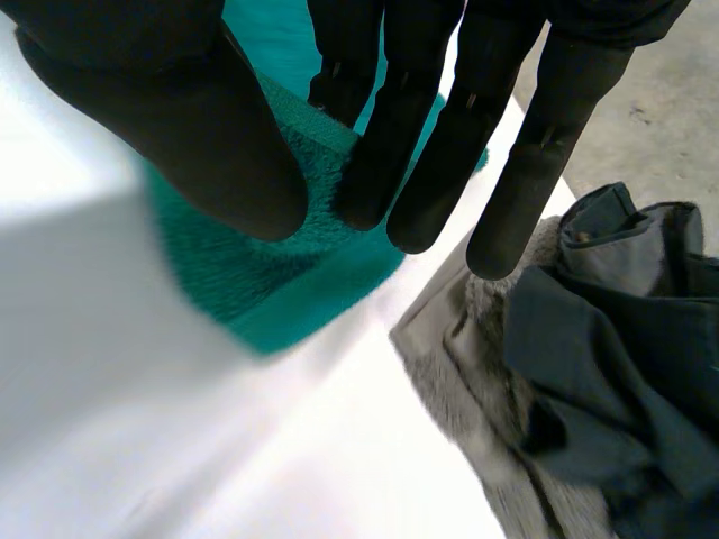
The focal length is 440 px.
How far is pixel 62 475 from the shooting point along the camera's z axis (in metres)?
0.127

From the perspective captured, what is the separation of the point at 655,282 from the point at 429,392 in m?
0.126

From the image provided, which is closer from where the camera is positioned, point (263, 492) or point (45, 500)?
point (45, 500)

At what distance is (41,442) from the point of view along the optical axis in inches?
4.98

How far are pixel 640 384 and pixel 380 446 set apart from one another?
11.7 centimetres

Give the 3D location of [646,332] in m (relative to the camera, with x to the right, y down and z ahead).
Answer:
(0.124, 0.029, 0.187)

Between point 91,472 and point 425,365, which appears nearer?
point 91,472

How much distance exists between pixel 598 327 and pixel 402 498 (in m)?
0.118

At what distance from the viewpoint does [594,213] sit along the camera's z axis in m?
0.288

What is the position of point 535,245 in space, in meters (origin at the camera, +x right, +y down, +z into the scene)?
(0.121, -0.014, 0.296)

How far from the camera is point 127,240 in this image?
16.5 centimetres

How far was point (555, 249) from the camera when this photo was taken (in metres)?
0.293

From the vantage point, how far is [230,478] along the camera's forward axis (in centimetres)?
15.7

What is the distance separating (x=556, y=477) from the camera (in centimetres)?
21.8

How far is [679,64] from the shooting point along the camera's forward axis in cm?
47.9

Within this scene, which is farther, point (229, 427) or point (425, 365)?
point (425, 365)

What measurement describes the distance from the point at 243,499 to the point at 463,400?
0.407ft

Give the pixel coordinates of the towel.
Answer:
(269, 270)
